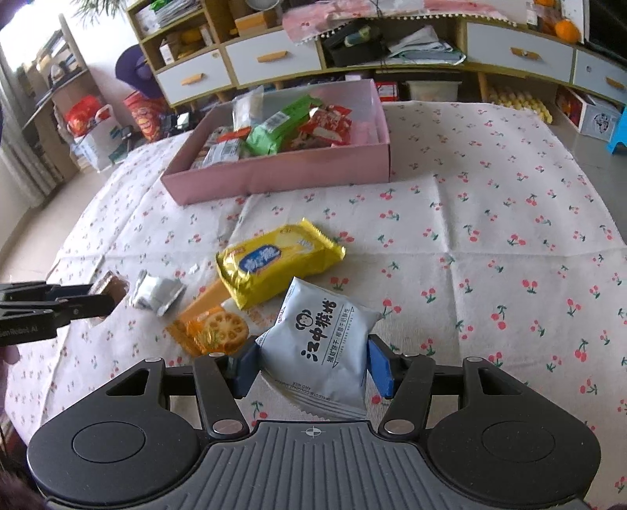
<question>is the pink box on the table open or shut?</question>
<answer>open, no lid on</answer>
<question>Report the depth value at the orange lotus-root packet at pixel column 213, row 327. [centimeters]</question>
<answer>Somewhere near 19.1 cm.</answer>
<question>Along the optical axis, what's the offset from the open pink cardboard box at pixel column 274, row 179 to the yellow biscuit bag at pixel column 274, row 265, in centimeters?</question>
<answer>Something like -8.0 cm.</answer>
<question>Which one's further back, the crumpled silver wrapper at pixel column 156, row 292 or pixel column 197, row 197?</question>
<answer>Farther: pixel column 197, row 197</answer>
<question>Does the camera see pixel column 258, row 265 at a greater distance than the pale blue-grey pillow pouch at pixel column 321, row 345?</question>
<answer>Yes.</answer>
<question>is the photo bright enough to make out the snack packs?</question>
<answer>Yes, it's well lit and the packs on the table show clearly.</answer>
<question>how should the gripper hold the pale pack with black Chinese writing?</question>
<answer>Grip it gently across the sides so the pouch doesn't burst or its contents get crushed.</answer>
